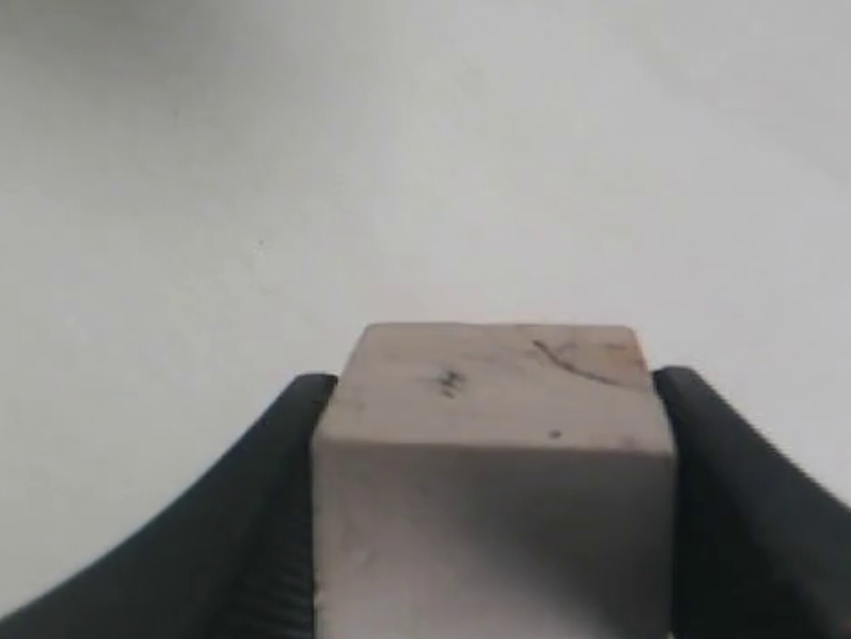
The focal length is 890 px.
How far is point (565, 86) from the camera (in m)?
0.190
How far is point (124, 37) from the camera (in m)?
0.185
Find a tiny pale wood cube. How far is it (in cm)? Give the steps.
Position in the image: (496, 460)
Edges: (314, 492), (672, 492)
Apparent size = 672 − 314 = 358 px
True size ≈ 4.0 cm
Distance from the camera = focal length × true size / apparent size = 890 × 4.0 / 358 = 9.9 cm
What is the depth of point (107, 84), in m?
0.187
